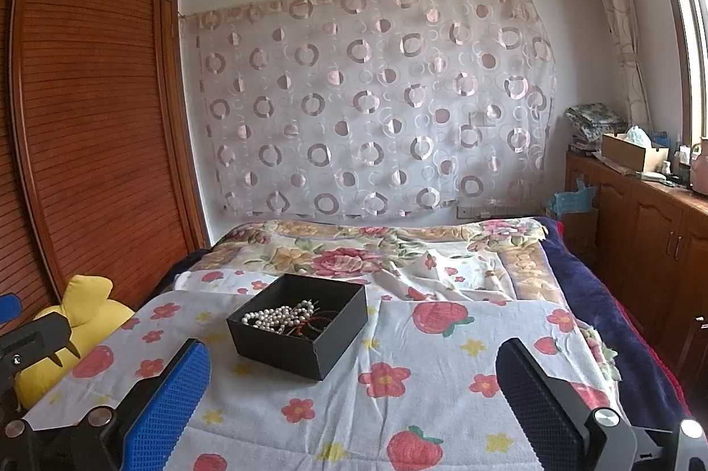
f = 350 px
Which of the black box at (309, 358) and the yellow plush toy is at the greater distance from the camera?
The yellow plush toy.
In the real world, how wide is the black box at (309, 358) (cm)?
Around 15.6 centimetres.
